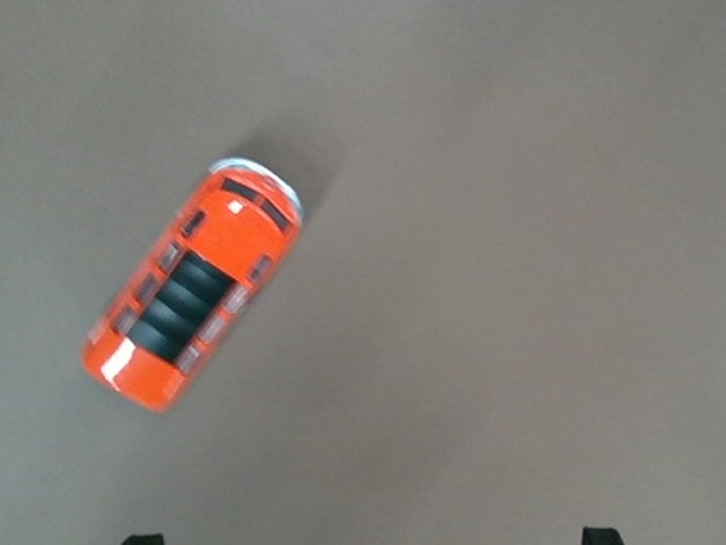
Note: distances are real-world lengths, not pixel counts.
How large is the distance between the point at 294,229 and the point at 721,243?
253 millimetres

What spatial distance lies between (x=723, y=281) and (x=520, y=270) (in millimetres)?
131

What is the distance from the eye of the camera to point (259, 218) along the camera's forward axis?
32.6cm

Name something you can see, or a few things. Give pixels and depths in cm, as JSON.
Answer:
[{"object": "bus", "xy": [191, 290], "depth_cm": 32.1}]

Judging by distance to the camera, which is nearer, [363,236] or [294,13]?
[294,13]

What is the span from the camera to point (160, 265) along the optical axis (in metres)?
0.325

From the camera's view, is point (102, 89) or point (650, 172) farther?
point (650, 172)

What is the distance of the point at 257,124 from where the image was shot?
1.163ft

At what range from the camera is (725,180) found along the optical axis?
39.0cm

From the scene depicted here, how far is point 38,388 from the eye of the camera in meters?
0.377

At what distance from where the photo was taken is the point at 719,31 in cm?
36.7

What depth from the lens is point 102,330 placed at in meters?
0.337

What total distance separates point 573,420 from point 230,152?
254mm

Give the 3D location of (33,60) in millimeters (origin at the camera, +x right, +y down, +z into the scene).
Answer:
(-151, -98, 336)

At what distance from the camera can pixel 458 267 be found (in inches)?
15.20

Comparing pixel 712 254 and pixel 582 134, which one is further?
pixel 712 254

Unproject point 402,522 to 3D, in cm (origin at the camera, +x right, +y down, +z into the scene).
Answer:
(2.5, 15.2, 42.5)

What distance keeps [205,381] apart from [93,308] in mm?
68
